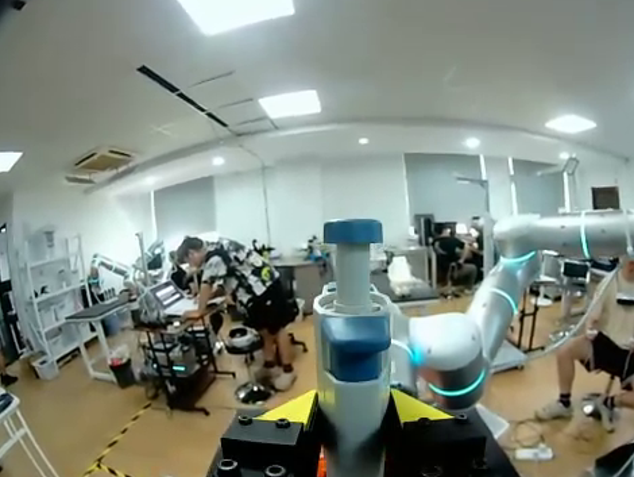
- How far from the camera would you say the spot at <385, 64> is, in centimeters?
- Estimated at 214.4 centimeters.
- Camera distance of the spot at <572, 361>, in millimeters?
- That's 1092 millimeters.
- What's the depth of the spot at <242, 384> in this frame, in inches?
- Maybe 86.3 inches.
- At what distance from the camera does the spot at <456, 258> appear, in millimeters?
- Somewhere near 4229 millimeters.
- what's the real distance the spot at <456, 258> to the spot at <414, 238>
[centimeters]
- 104.2 centimeters
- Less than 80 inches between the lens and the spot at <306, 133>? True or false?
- false
